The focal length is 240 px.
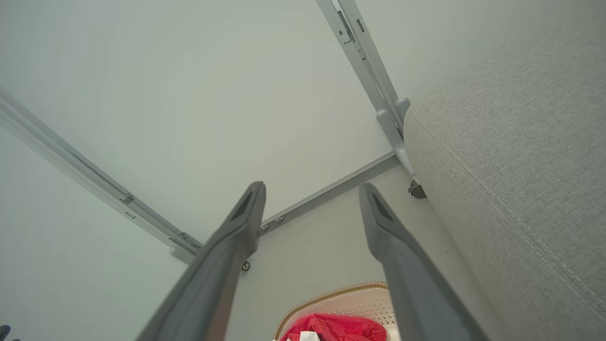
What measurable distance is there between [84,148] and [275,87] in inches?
28.95

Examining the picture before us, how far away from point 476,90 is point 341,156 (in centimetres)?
52.1

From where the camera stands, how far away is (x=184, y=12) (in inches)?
24.31

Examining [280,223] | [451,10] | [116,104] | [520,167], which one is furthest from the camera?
[280,223]

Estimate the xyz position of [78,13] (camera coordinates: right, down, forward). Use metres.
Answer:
(-0.619, -0.434, 0.607)

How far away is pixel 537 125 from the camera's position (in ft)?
0.809

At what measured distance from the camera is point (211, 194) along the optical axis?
93.8cm

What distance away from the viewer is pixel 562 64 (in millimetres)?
272

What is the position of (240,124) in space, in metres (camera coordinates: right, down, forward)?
(-0.210, -0.153, 0.786)

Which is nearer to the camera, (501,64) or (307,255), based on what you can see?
(501,64)

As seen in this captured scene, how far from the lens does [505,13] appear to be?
61.2 cm

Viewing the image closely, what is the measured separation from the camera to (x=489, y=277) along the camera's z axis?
0.278 meters

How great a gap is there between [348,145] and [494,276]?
1.993 feet

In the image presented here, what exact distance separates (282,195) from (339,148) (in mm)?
296

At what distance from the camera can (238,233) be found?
0.273 feet

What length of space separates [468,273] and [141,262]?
98.5cm

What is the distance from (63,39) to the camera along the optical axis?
63.9 centimetres

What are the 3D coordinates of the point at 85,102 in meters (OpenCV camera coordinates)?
(-0.710, -0.221, 0.738)

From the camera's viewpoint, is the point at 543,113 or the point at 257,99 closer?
the point at 543,113

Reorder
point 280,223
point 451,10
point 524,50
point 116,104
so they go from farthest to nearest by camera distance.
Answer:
point 280,223 > point 116,104 > point 451,10 > point 524,50

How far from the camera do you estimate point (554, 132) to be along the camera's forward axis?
22.9 cm

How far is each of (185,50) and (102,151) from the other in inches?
19.91

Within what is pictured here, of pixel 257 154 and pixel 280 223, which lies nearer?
pixel 257 154
